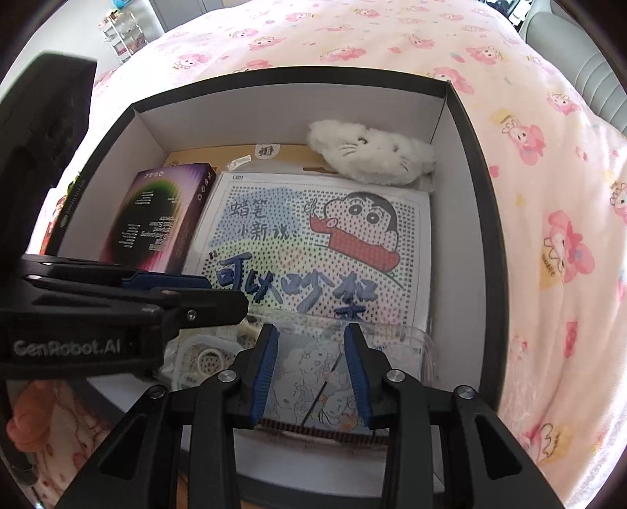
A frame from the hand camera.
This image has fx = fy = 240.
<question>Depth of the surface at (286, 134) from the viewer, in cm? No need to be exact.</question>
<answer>20 cm from the camera.</answer>
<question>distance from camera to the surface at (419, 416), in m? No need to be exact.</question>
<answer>0.06 m, roughly.</answer>
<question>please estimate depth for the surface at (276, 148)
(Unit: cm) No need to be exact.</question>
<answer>The camera is 21 cm from the surface at (276, 148).</answer>
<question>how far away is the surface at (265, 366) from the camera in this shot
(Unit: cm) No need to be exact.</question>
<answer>Somewhere near 9 cm.</answer>
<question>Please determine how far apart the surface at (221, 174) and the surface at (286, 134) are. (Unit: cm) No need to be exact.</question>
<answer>I'd say 7 cm.</answer>
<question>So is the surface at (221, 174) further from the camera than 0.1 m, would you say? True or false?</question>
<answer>True.</answer>
